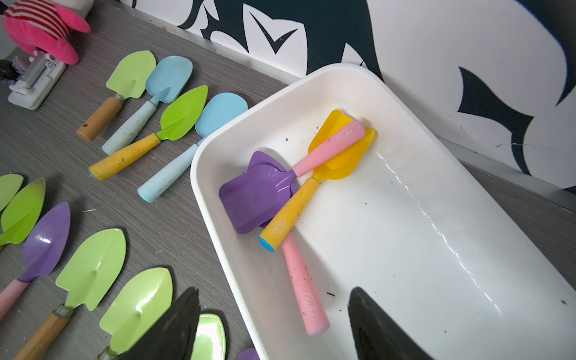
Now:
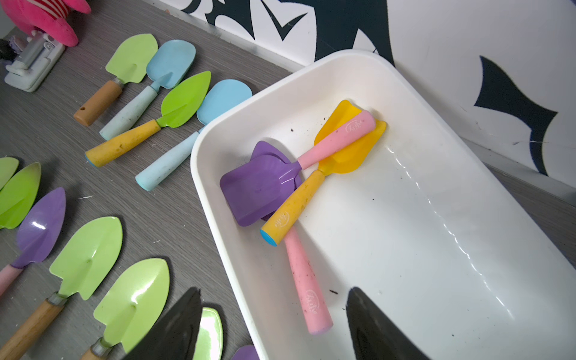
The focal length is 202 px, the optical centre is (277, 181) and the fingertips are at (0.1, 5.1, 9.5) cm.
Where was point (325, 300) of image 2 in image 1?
[323, 302]
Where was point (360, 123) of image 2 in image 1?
[350, 131]
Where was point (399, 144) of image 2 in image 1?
[388, 150]
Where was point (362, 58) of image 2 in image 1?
[351, 72]
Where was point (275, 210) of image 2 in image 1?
[272, 217]
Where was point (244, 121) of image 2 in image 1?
[241, 133]
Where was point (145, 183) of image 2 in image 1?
[146, 195]
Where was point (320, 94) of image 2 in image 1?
[313, 104]
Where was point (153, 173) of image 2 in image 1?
[154, 185]
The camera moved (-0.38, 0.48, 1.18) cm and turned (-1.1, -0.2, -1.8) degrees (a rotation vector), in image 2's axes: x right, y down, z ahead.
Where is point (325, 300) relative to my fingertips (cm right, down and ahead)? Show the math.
Match in image 1: (323, 302)
Lens distortion: small
With the camera's turn undone = (323, 302) rotated by (1.1, 0.2, 1.8) degrees = (319, 298)
Shift in x = 319 - 325 = -6 px, too small to triangulate
Depth ~ 22.8 cm
Right of the camera ~ 5.5 cm
Down from the camera ~ 12.5 cm
From the fingertips = (right, down, depth) - fingertips = (5.5, 12.5, 22.8) - (0.1, 5.1, 9.5) = (5.4, 7.4, 13.3) cm
Between the fingers? no
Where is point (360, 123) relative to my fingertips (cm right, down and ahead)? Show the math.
Match in image 1: (350, 131)
Lens distortion: small
With the camera's turn undone = (350, 131) rotated by (1.1, 0.2, 1.8) degrees = (353, 129)
Shift in x = 353 - 360 = -7 px, too small to triangulate
Depth ~ 23.4 cm
Right of the camera ~ 9.6 cm
Down from the camera ~ -6.3 cm
From the fingertips = (right, down, depth) - fingertips = (9.6, -6.3, 23.4) - (0.1, 5.1, 9.5) = (9.5, -11.4, 13.9) cm
Between the fingers? no
